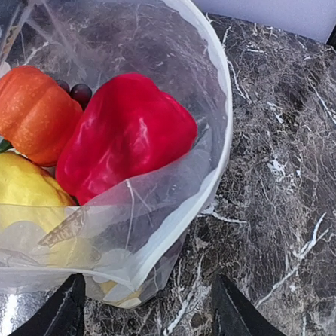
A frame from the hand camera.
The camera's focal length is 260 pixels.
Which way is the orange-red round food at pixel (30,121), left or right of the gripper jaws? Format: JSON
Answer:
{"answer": "left"}
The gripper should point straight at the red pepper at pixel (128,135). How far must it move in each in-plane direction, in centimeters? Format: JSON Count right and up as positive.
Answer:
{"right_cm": -1.1, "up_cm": 3.8}
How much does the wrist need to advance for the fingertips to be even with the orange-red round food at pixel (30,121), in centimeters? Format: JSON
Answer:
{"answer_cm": 7.7}
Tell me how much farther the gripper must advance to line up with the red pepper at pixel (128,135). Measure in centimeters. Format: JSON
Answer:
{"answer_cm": 6.4}
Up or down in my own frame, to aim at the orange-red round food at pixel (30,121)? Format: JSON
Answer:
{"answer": "up"}
